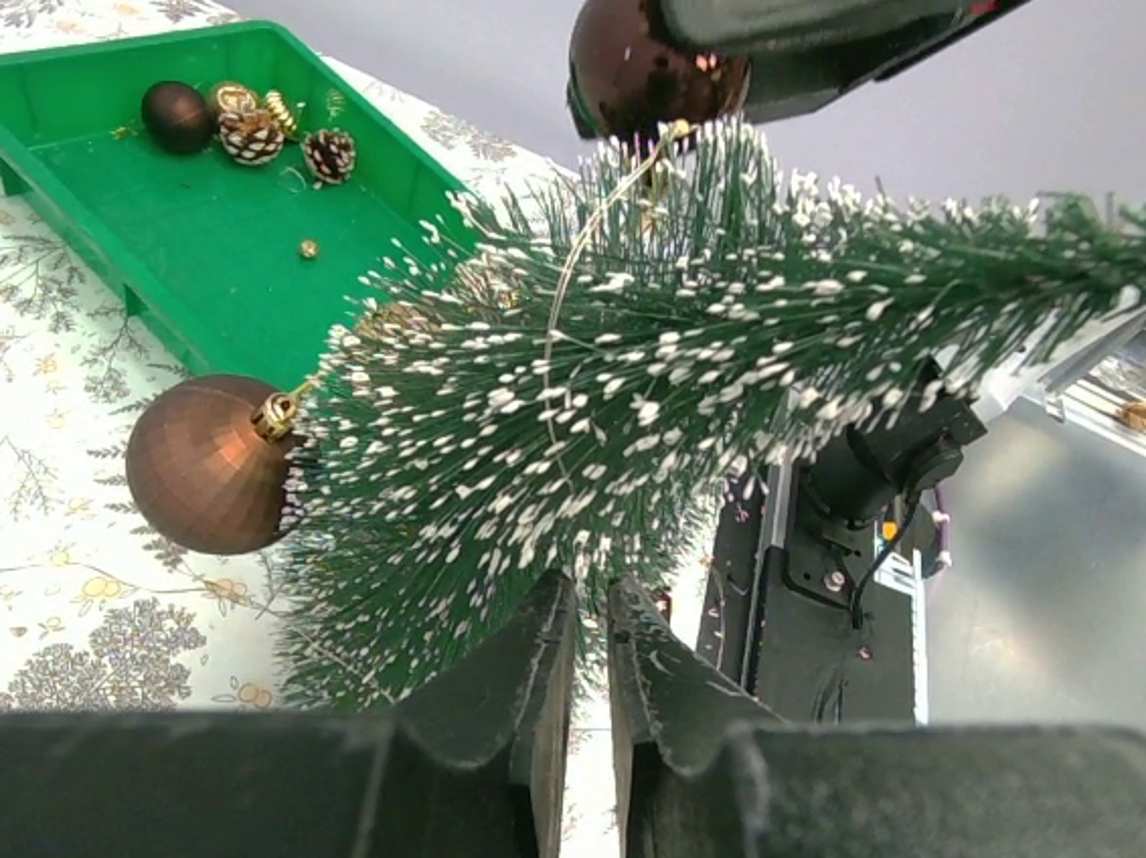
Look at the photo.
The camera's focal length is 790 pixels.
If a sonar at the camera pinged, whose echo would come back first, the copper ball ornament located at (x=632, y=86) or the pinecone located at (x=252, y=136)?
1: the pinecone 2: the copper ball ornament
2
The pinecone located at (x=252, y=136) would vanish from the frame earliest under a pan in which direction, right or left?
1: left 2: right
2
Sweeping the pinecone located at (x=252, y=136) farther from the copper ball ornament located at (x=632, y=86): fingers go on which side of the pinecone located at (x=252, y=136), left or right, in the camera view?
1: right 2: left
1
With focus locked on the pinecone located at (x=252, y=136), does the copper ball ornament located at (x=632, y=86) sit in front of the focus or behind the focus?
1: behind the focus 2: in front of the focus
2
